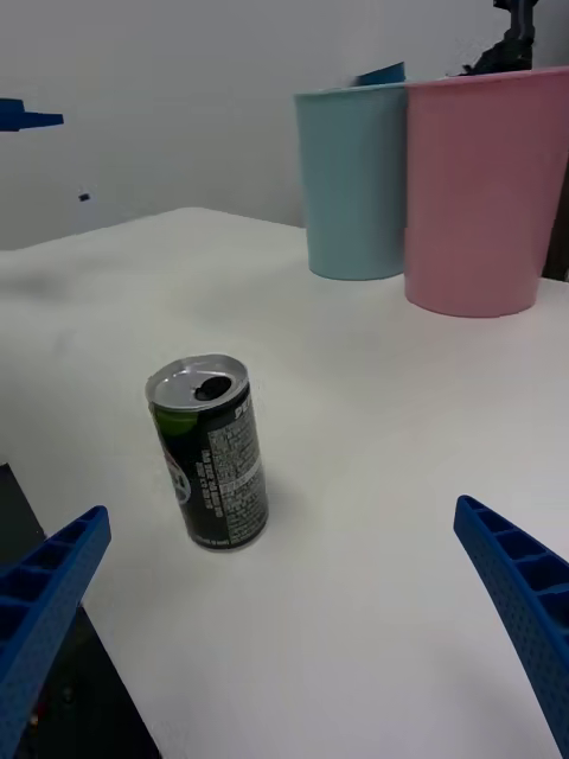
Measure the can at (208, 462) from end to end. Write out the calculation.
True size ≈ 11.3 cm
Edge pixels: (192, 357), (223, 551)
Size in the image = √((223 - 192)² + (551 - 357)²) = 196 px
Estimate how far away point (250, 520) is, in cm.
26.8
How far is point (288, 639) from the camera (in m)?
0.224
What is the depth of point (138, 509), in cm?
30.6
